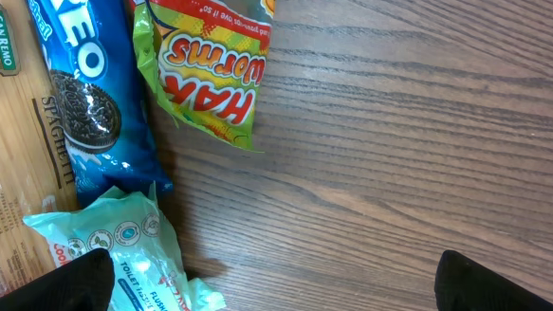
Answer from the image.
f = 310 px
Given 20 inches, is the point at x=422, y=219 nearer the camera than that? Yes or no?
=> yes
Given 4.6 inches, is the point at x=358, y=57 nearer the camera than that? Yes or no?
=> no
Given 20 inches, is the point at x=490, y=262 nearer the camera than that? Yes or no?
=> yes
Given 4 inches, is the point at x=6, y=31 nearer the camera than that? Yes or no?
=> no
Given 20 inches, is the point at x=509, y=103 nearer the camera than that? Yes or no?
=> yes
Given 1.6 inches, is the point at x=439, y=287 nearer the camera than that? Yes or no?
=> no
